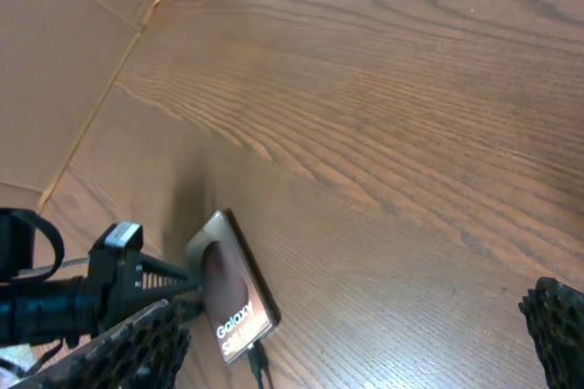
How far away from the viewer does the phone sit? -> 14.6 in
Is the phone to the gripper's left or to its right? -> Left
